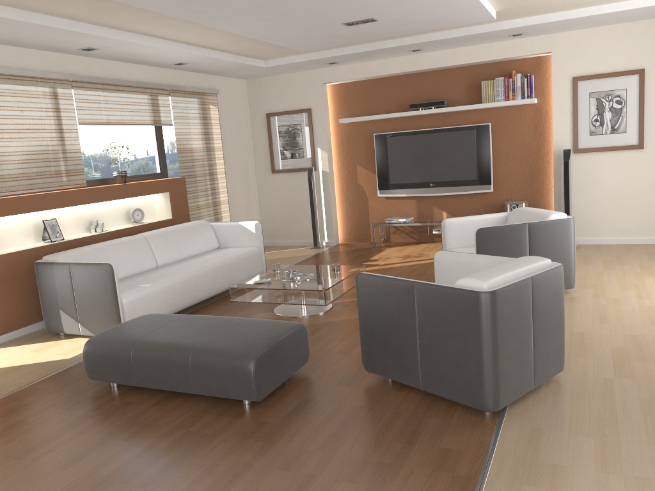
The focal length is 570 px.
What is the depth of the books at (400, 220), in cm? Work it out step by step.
Endpoints: (384, 220), (413, 220)
True size ≈ 40.3 cm
Size in pixels = 413 − 384 = 29 px
Depth = focal length × true size / size in pixels = 570 × 40.3 / 29 = 792.1 cm
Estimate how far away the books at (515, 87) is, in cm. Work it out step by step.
Endpoints: (515, 75), (515, 100)
True size ≈ 31.1 cm
Size in pixels = 100 − 75 = 25 px
Depth = focal length × true size / size in pixels = 570 × 31.1 / 25 = 709.1 cm
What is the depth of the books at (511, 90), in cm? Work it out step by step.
Endpoints: (511, 77), (511, 100)
True size ≈ 28.0 cm
Size in pixels = 100 − 77 = 23 px
Depth = focal length × true size / size in pixels = 570 × 28.0 / 23 = 693.9 cm
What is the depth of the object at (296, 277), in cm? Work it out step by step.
Endpoints: (284, 276), (313, 278)
True size ≈ 25.7 cm
Size in pixels = √((313 − 284)² + (278 − 276)²) = 29 px
Depth = focal length × true size / size in pixels = 570 × 25.7 / 29 = 505.1 cm
